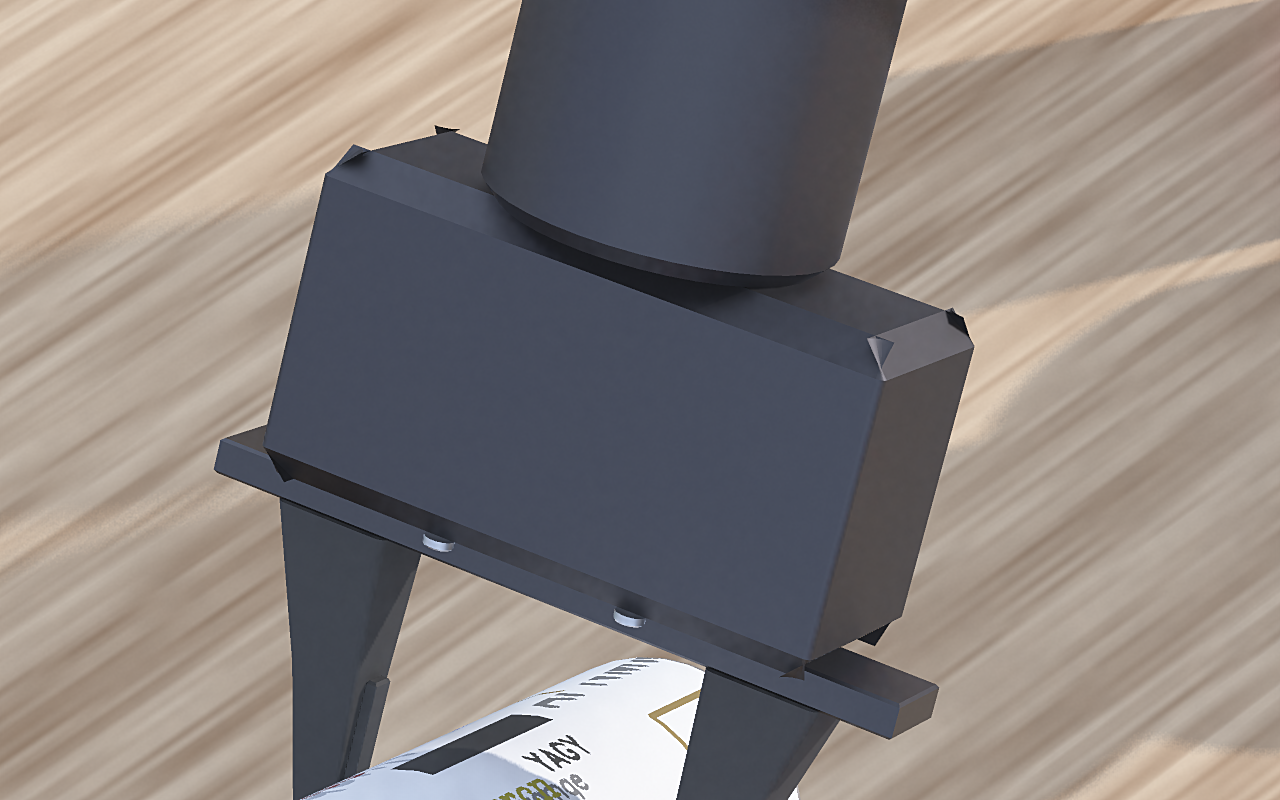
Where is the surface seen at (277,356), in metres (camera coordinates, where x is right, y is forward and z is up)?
(-0.076, 1.145, 0.009)

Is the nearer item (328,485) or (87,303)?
(328,485)

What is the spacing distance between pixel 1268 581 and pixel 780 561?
319mm

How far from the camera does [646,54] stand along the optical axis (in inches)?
31.64

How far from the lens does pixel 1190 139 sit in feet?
3.858

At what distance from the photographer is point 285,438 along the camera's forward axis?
0.852 meters

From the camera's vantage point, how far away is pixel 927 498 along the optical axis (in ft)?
2.761

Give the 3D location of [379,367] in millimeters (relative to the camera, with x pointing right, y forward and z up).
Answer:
(-40, 843, 5)

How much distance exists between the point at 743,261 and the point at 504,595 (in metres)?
0.310

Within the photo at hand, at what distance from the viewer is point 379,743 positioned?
1.097m

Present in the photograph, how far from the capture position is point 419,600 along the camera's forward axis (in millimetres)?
1114

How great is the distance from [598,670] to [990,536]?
223 mm

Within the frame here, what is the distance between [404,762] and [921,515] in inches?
3.49

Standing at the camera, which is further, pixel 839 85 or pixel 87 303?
pixel 87 303

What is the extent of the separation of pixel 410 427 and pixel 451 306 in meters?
0.021

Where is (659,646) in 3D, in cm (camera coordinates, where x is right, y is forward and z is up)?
(0.3, 84.1, -3.8)

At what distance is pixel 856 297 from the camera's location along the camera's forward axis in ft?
2.720

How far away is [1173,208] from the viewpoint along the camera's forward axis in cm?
116.7

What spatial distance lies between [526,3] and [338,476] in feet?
0.268

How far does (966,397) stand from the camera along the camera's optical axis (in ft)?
3.744
